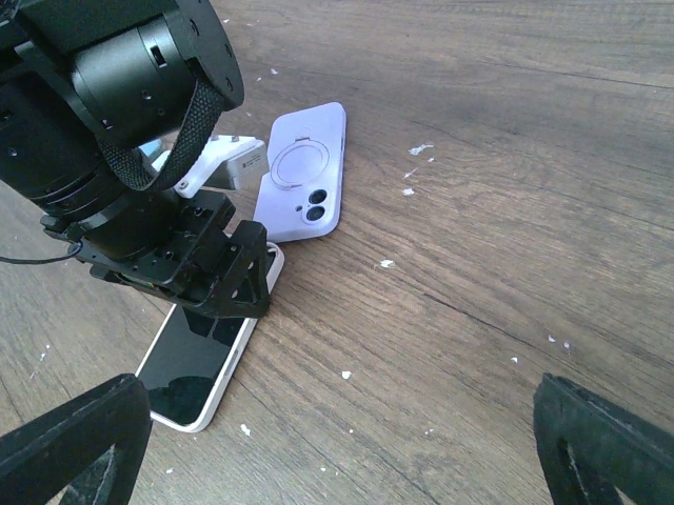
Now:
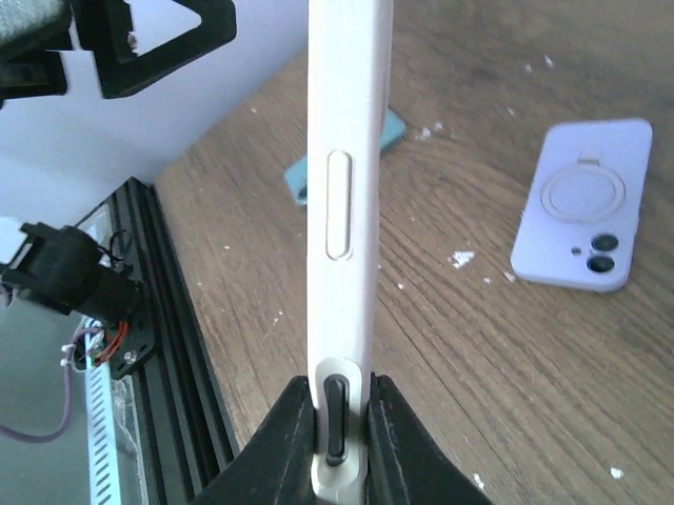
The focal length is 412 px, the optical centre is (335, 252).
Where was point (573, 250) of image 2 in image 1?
[297, 209]
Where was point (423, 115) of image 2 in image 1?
hidden
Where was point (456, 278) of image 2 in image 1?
hidden
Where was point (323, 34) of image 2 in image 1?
moved
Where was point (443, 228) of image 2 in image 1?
hidden
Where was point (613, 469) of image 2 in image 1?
[343, 373]
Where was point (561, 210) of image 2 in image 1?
[286, 180]
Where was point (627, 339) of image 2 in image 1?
[344, 267]
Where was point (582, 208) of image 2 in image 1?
[301, 175]
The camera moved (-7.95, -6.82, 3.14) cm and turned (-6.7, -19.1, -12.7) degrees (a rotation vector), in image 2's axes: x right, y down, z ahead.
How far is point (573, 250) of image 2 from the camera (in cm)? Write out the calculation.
Match in image 1: (297, 209)
Lens distortion: small
With the camera's turn undone = (297, 209) rotated by (6.7, 19.1, 12.7) degrees = (453, 165)
Parallax in x = 453 - 573 = -120 px
Pixels from centre = 453 - 335 = 118 px
Depth = (focal length · move right - pixels from centre · move ahead) / parallax = (412 · (-7.95) - 118 · 3.14) / (-120) = (-3275.4 - 370.52) / (-120) = -3645.92 / (-120) = 30.4 cm
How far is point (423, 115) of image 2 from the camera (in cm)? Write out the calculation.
Match in image 1: hidden, so can't triangulate
Depth by eye ≈ 46.0 cm
